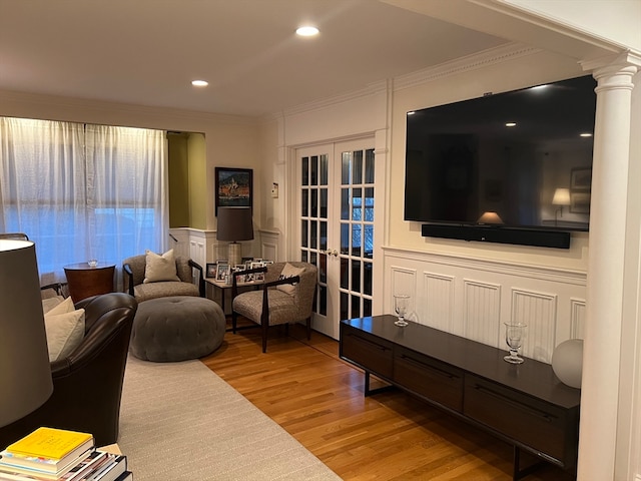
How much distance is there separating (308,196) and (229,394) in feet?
8.02

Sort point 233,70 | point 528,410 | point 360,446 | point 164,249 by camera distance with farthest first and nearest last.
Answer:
point 164,249 → point 233,70 → point 360,446 → point 528,410

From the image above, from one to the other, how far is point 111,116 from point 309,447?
4033 millimetres

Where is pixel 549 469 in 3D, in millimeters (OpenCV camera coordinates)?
(1260, 1260, 2678)

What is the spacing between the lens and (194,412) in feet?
10.9

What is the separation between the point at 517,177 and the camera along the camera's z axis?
2951 millimetres

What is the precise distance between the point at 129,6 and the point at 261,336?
135 inches

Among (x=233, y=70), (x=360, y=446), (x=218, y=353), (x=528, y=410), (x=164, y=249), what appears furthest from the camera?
(x=164, y=249)

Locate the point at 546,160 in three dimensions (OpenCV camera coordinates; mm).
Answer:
(1288, -454, 2775)

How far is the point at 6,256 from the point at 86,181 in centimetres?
492

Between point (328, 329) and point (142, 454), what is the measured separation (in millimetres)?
2622

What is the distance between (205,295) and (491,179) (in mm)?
3823

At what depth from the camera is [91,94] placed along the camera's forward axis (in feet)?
15.4

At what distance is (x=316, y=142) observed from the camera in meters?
5.05

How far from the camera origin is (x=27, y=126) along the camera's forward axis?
197 inches

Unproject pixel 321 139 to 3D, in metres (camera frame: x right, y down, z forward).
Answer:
(0.01, -1.02, 4.92)

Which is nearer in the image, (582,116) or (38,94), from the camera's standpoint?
(582,116)

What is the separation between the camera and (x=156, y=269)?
5.38 m

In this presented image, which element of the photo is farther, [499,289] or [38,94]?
[38,94]

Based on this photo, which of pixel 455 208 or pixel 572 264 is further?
pixel 455 208

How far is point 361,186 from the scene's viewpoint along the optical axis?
4562mm

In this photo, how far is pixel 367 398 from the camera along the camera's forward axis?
11.8ft

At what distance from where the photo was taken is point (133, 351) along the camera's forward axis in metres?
4.31
